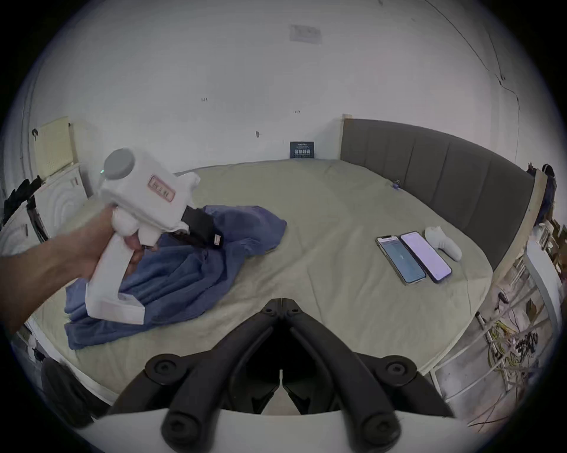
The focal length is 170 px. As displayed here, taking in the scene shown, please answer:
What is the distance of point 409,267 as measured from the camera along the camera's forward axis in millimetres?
288

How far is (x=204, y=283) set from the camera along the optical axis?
251mm

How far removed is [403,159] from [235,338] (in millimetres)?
773

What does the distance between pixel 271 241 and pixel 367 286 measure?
20.9 centimetres

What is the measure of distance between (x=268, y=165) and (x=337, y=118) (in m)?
0.653

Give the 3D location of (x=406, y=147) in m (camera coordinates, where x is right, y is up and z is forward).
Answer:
(0.496, 0.322, 0.512)

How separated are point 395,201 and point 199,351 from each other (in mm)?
660

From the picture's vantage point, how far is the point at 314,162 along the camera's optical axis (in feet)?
3.122

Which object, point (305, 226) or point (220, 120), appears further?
point (220, 120)

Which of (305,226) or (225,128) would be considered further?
(225,128)

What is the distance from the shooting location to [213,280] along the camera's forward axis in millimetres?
259

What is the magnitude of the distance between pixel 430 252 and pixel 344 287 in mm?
264

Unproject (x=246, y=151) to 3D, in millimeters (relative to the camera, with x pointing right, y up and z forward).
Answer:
(-249, 508, 1043)

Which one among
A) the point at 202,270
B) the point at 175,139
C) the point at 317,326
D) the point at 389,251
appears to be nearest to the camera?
the point at 317,326

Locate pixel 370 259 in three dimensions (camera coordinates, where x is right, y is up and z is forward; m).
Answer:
(0.182, -0.069, 0.318)

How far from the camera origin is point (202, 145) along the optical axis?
0.951 metres

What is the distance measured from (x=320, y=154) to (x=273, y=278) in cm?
110.3

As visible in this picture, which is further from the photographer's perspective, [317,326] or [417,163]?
[417,163]

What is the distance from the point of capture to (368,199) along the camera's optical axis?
1.699 ft

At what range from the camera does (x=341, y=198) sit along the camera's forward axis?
0.531 meters

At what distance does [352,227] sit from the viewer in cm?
40.4

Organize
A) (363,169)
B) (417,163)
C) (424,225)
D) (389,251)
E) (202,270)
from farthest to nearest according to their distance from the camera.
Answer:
(363,169), (417,163), (424,225), (389,251), (202,270)

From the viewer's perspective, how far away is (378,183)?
618 mm
